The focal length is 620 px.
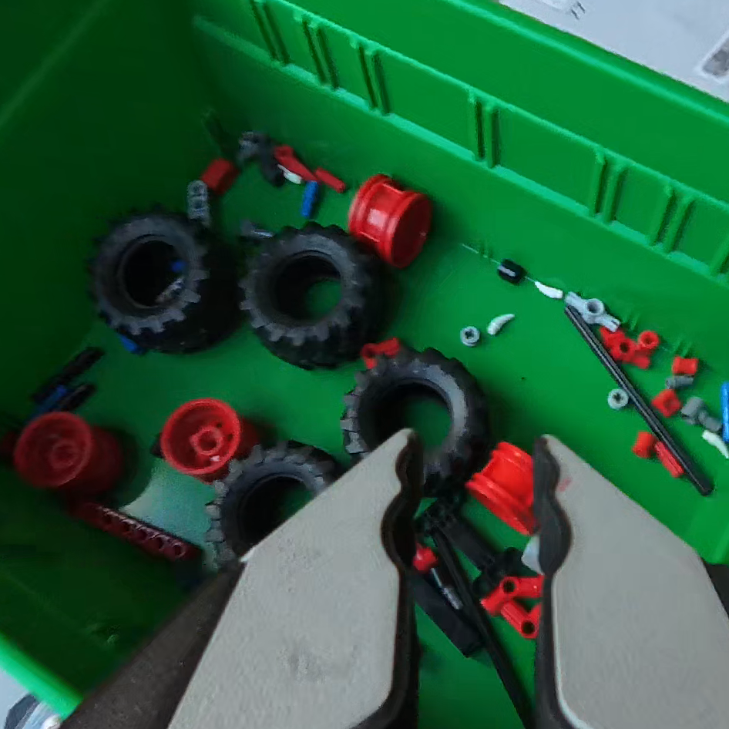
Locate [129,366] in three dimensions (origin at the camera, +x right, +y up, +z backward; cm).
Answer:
(-9.7, -0.6, -29.8)

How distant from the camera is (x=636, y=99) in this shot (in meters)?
0.18

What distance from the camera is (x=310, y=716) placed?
66 millimetres

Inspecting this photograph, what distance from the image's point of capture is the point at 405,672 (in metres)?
0.07

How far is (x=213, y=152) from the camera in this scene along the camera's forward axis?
1.063 feet

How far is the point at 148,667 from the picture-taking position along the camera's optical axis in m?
0.08

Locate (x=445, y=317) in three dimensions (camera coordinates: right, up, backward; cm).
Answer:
(3.7, 1.7, -27.2)

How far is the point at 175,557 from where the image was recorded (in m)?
0.25

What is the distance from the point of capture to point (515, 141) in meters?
0.22

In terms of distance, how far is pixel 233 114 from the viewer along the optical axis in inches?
12.74

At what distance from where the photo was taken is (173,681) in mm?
74
